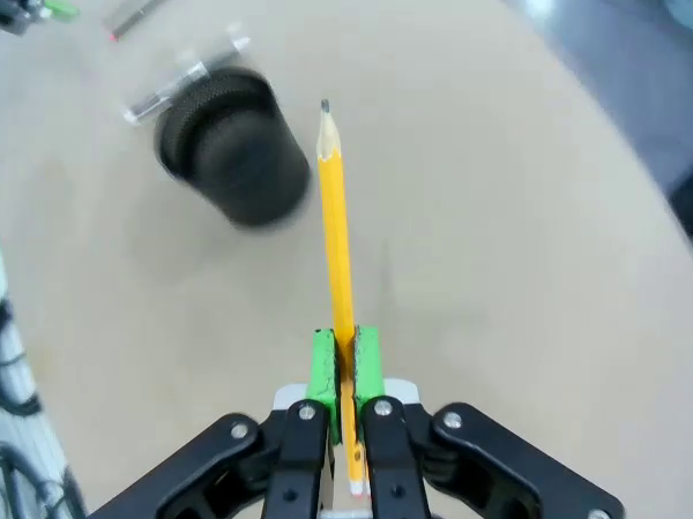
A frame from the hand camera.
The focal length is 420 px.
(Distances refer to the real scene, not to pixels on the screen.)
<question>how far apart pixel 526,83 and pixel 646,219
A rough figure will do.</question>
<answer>16 centimetres.</answer>
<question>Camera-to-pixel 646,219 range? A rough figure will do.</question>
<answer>30 centimetres.</answer>
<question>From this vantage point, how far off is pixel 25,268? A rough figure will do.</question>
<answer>35 centimetres.</answer>
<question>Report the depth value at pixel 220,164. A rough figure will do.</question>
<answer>29 centimetres.</answer>
